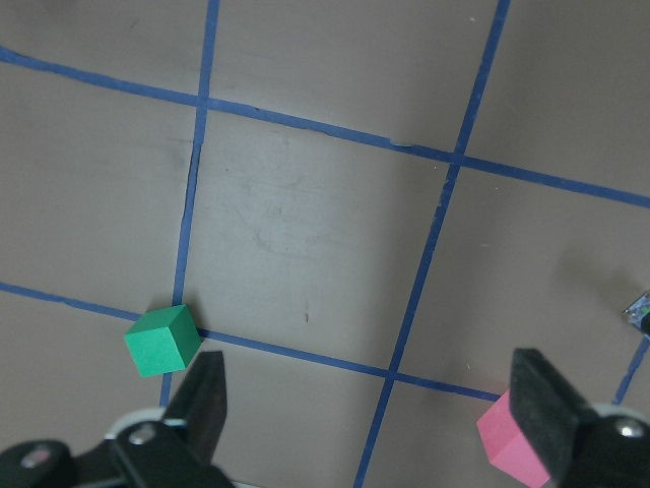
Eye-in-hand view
Query: Which of the spot at pixel (90,387) or the spot at pixel (186,172) is the shorter distance from the camera?
Result: The spot at pixel (186,172) is in front.
Query: At what distance from the camera does the spot at pixel (393,297) appear?
Result: Estimated at 48.0cm.
Query: Estimate depth: the spot at pixel (205,348).
Result: It's 51.1cm away.
Query: Estimate depth: the spot at pixel (230,126).
Result: Roughly 43.8cm from the viewpoint.
Query: What distance is the spot at pixel (513,90) from the camera at?
Result: That's 41.4cm.
Query: camera to the spot at pixel (522,455) distance pls
Result: I'd estimate 45.3cm.
